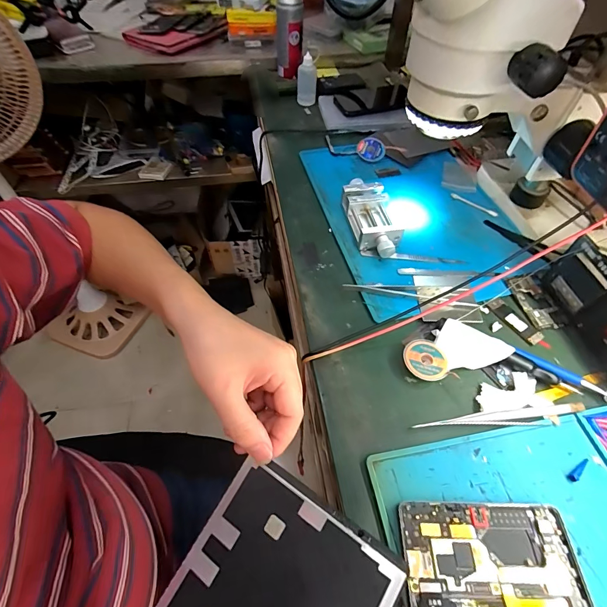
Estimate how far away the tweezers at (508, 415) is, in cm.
32.3
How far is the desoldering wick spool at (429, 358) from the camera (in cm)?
35.7
